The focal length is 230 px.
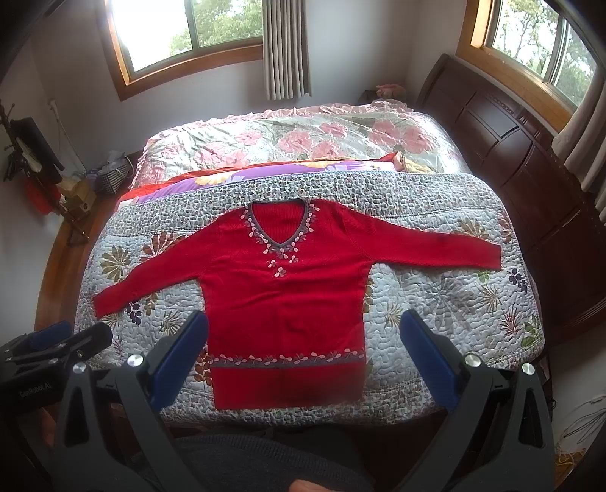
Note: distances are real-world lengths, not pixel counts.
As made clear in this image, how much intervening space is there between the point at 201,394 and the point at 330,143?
1276 mm

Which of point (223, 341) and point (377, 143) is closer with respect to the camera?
point (223, 341)

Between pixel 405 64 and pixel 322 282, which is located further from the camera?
pixel 405 64

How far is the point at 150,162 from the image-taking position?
1181mm

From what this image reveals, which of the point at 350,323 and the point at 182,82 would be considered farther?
the point at 182,82

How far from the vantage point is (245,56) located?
1.359 meters

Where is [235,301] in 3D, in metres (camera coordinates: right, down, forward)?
(-0.177, 0.136, 0.567)

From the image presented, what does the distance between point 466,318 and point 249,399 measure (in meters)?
0.604

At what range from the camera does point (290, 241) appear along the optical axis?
63.9cm

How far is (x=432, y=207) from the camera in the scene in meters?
0.649

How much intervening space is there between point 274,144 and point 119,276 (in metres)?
1.022

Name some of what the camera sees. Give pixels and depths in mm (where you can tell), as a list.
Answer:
- wood-framed window (538, 45)
- purple flowered cover (212, 181): 755 mm
- dark wooden headboard (511, 151)
- pink rose-print quilt (295, 140): 1224 mm

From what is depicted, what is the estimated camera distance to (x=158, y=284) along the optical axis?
1.930ft

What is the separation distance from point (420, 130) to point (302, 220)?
0.983 meters

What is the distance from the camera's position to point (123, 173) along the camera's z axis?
1.825 metres

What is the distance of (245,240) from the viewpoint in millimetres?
647

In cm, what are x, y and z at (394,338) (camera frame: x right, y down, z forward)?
(22.0, 22.1, 50.8)

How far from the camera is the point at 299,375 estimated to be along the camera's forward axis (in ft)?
1.589
